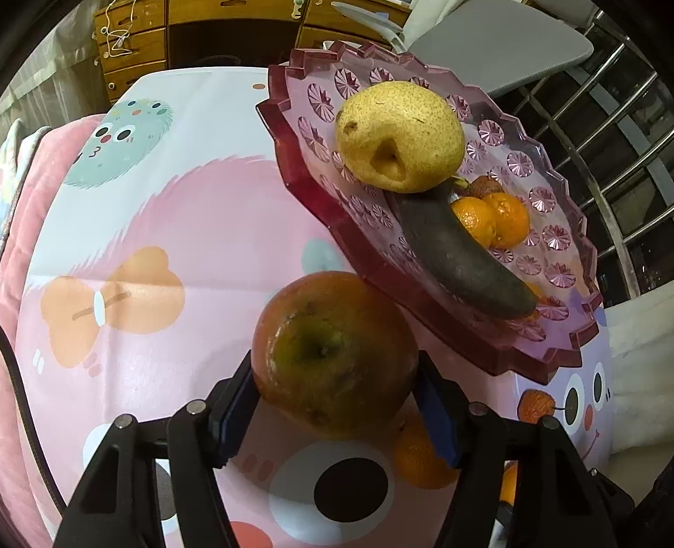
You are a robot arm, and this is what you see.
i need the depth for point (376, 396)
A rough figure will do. 0.08 m
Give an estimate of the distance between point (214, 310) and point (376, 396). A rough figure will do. 0.09 m
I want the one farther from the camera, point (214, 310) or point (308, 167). point (214, 310)
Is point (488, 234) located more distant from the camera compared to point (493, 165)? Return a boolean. false
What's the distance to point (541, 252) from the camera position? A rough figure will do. 0.18 m
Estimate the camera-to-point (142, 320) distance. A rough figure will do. 0.11 m
